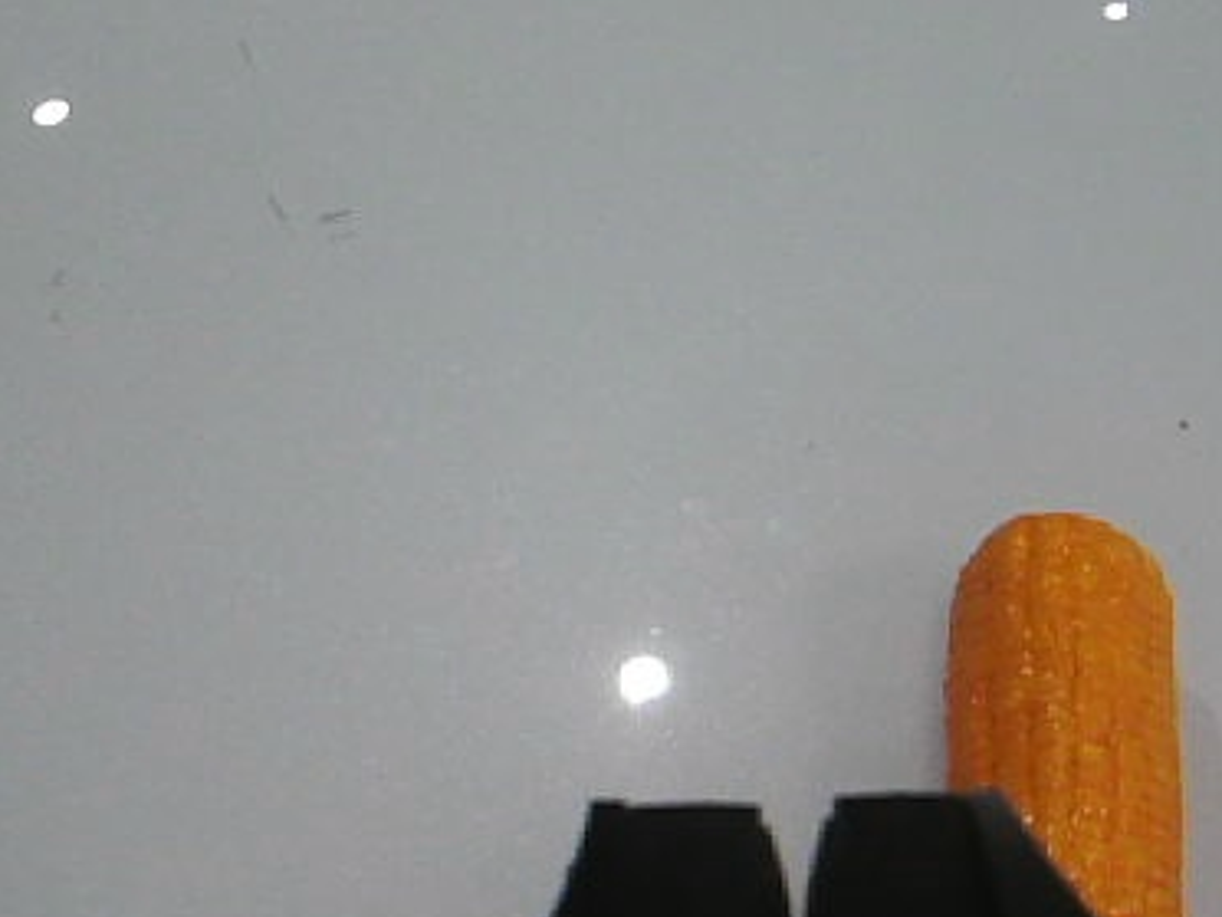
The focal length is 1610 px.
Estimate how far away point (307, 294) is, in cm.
50.2
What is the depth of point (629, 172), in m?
0.516
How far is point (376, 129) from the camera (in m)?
0.547
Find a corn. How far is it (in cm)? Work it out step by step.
Pixel: (1062, 616)
Edges: (951, 756), (1177, 750)
Apparent size = √((1177 − 951)² + (756 − 750)²) = 226 px
Real size ≈ 4.6 cm
Distance = focal length × real size ÷ apparent size = 1610 × 4.6 ÷ 226 = 32.8 cm
